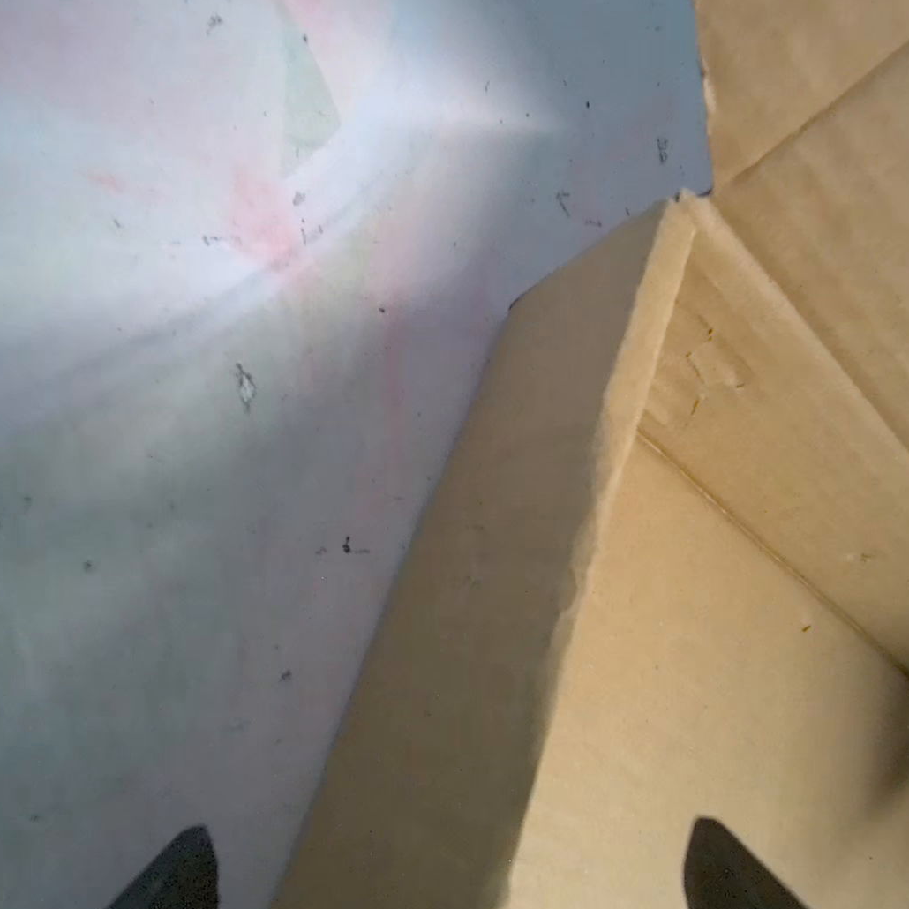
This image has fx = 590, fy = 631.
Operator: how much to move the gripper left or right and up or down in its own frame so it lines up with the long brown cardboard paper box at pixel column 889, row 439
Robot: right 114 millimetres; up 34 millimetres
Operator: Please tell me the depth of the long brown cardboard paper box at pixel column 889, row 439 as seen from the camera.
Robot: 150 millimetres
